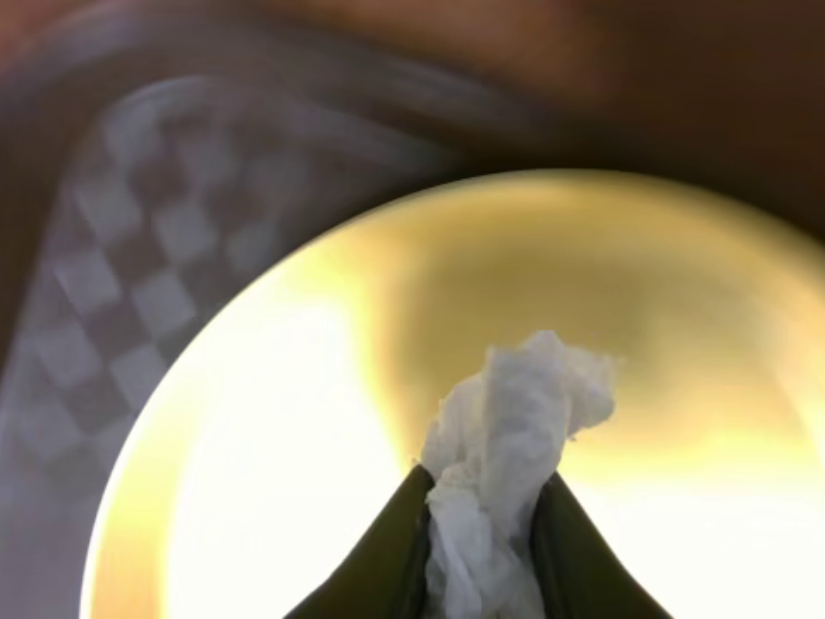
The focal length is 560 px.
The distance between the camera and the yellow plate @ (781, 478) comes out to 12.6cm.
The horizontal offset in the image from the tool tip to the yellow plate @ (781, 478) is 6.9cm right.
